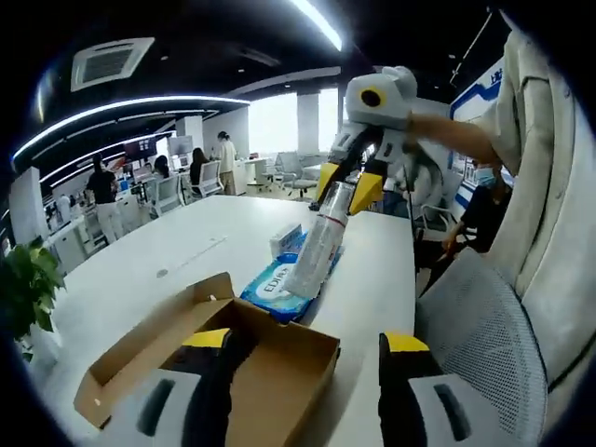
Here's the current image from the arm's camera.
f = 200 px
Query: Which one is closer to the lens, the small white carton at <284, 241> or the brown cardboard shoe box at <280, 372>, in this image? Use a full sentence.
Result: Of the small white carton at <284, 241> and the brown cardboard shoe box at <280, 372>, nearest the camera position is the brown cardboard shoe box.
Query: Depth estimate for the blue wipes pack at <277, 292>, please. In cm, please. Use a full sentence.
Result: The distance between the lens and the blue wipes pack at <277, 292> is 32.9 cm.
Query: Estimate the camera's range to the white table at <186, 251>. In cm, please. Use a full sentence.
Result: From where the picture was taken, the white table at <186, 251> is about 53.3 cm away.
Query: Compute the norm of the vector from the white table at <186, 251> to the blue wipes pack at <277, 292>. In cm, please. Use a full sentence.
Result: The distance separating the white table at <186, 251> and the blue wipes pack at <277, 292> is roughly 38.9 cm.
Query: What's the depth to the surface at <188, 345>, in cm? Use a full sentence.
Result: The surface at <188, 345> lies at roughly 7.7 cm from the camera.
Query: Find the difference in distance from the camera, the surface at <267, 78> versus the surface at <197, 186>. In cm, please. Use a full sentence.
Result: Seen from the camera, the surface at <267, 78> lies further off than the surface at <197, 186> by about 43.9 cm.
Query: Distance, the small white carton at <284, 241> to the brown cardboard shoe box at <280, 372>, in cm? Use a full sentence.
Result: The vector from the small white carton at <284, 241> to the brown cardboard shoe box at <280, 372> has a length of 30.8 cm.
Query: Based on this photo, what's the distance between the surface at <413, 170> and the surface at <369, 311>, in cm? Use a full sentence.
Result: Going straight from the surface at <413, 170> to the surface at <369, 311> covers 159.9 cm.
